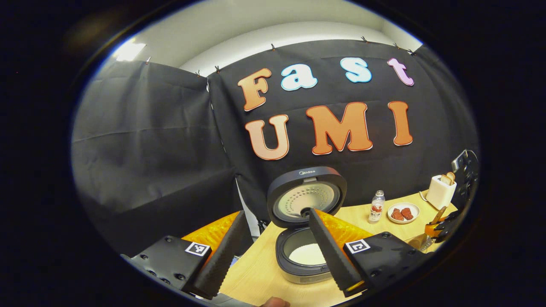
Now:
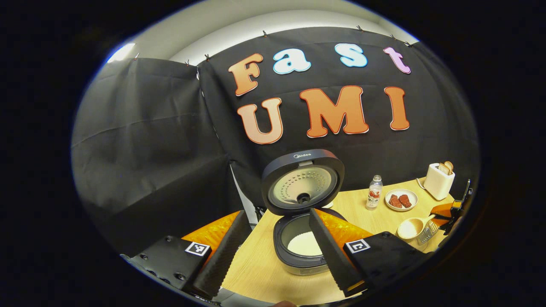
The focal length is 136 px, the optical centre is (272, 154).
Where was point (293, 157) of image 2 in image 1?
[298, 174]
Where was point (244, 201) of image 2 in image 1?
[247, 214]
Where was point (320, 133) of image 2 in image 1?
[325, 150]
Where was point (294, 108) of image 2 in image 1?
[301, 125]
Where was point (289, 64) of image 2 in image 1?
[296, 80]
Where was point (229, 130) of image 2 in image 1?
[236, 144]
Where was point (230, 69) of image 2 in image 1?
[239, 83]
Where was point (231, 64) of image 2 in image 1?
[241, 78]
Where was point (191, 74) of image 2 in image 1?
[201, 85]
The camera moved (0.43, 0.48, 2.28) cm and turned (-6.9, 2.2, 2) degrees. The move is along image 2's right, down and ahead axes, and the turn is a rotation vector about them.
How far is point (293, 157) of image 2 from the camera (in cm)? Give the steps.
In image 1: (298, 174)
Lens distortion: small
Without the rotation = (298, 174) rotated by (6.9, -2.2, -2) degrees = (293, 157)
Parallax in x = 293 − 293 = 0 px, too small to triangulate
Depth by eye ≈ 29.8 cm
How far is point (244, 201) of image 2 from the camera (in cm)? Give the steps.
In image 1: (247, 214)
Lens distortion: too large to triangulate
Depth by eye ≈ 118.9 cm
